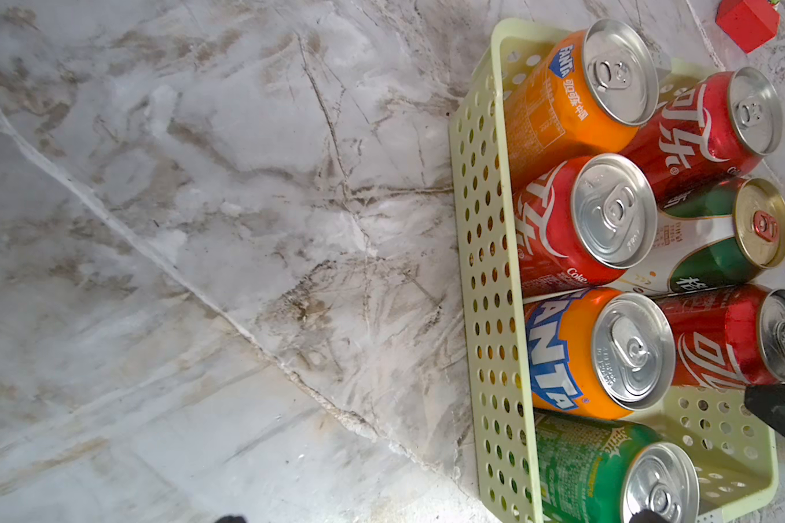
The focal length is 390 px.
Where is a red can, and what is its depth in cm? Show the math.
Location: (708, 137)
Edge pixels: (681, 94), (732, 176)
Apparent size = sqrt((732 - 681)^2 + (176 - 94)^2) = 97 px
Physical size ≈ 6.0 cm
Distance = focal length * physical size / apparent size = 390 * 6.0 / 97 = 24.1 cm
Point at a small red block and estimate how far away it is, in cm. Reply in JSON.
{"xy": [747, 19], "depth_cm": 41.8}
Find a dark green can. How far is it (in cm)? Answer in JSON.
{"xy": [612, 470], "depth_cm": 18.9}
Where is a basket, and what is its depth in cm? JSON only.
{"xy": [704, 419], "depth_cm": 31.9}
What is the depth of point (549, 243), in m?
0.195
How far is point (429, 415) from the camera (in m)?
0.272
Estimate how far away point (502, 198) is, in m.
0.214
